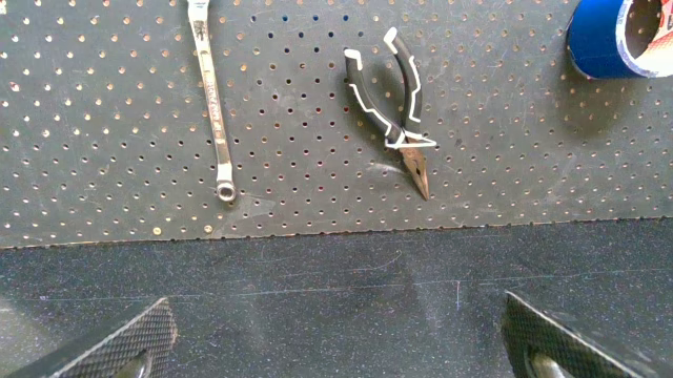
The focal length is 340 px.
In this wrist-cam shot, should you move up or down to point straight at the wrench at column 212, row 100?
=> up
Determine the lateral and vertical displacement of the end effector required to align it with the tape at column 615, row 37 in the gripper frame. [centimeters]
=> right by 21.3 cm, up by 6.3 cm
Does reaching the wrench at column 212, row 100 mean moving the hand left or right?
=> left
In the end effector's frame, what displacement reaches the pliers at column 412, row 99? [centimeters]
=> right by 5.7 cm, up by 1.3 cm, forward by 23.4 cm
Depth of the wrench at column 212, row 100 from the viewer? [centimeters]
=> 29.8 cm
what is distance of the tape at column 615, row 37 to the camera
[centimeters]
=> 26.9 cm
